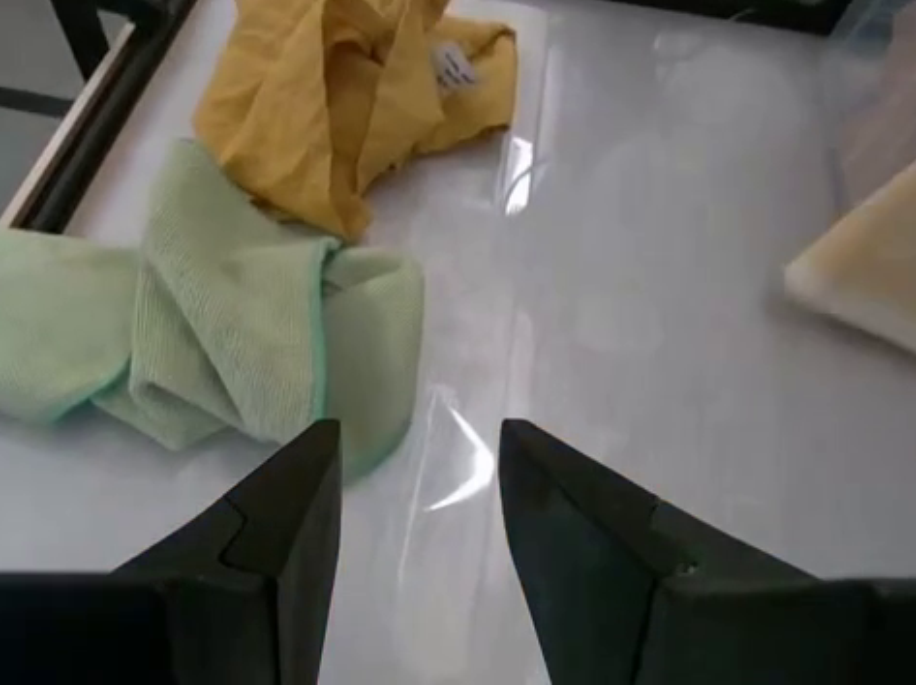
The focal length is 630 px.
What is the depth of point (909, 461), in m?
0.346
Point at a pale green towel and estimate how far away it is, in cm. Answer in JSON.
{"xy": [192, 327], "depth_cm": 31.3}
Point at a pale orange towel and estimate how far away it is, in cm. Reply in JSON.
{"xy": [909, 260], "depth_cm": 33.3}
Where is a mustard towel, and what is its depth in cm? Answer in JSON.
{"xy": [349, 105], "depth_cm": 38.8}
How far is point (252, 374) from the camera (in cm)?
29.8
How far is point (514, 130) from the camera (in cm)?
45.7
